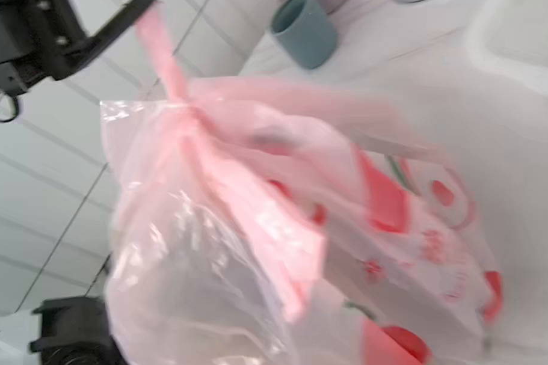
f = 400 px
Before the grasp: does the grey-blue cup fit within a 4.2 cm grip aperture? No.
